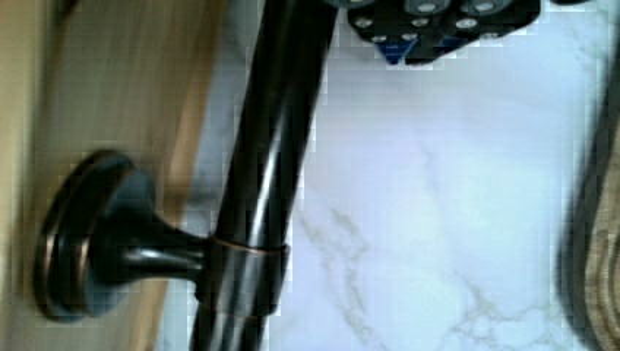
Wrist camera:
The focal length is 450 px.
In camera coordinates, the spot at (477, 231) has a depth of 218 millimeters.
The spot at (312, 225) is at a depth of 216 millimeters.
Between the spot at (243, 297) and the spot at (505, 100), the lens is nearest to the spot at (243, 297).
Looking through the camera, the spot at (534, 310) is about 219 millimeters away.
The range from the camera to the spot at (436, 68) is 219 millimeters.
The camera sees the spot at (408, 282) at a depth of 217 millimeters.
